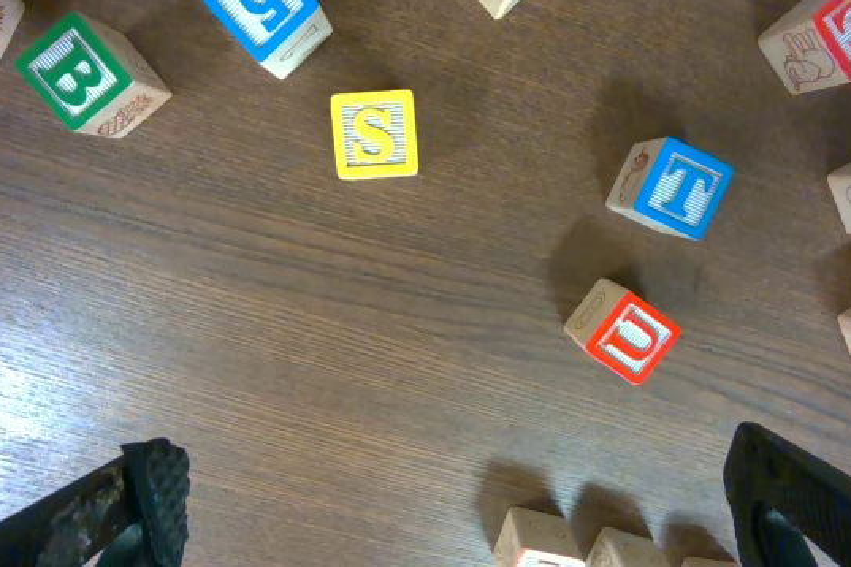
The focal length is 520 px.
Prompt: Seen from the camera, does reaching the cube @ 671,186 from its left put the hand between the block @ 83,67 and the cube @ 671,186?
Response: yes

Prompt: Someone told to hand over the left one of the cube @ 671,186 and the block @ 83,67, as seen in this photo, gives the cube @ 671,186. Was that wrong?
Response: yes

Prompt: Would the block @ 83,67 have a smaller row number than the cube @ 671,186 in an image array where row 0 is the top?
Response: yes

